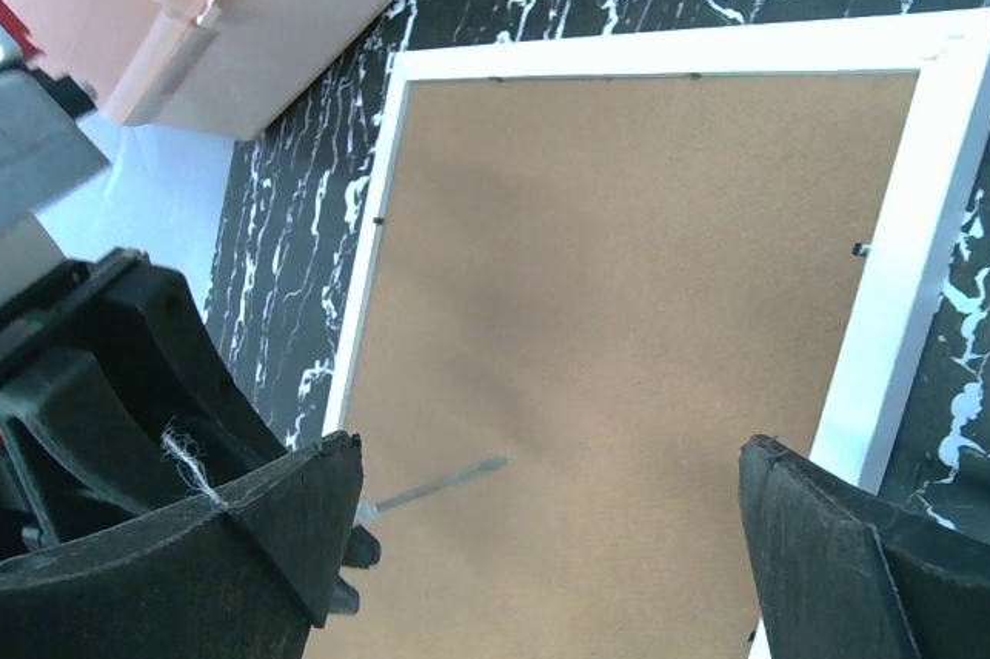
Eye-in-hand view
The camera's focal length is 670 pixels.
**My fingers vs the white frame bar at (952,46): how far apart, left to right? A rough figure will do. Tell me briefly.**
13 cm to the right or so.

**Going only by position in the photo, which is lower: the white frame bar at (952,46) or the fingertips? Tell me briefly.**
In the photo, the fingertips appear lower than the white frame bar at (952,46).

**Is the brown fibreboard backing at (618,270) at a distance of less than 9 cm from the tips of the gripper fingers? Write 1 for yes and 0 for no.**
0

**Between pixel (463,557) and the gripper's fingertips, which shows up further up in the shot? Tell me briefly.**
In the shot, the gripper's fingertips appear further up.

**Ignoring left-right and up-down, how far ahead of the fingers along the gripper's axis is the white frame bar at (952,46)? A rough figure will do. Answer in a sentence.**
I'd say 13 cm.

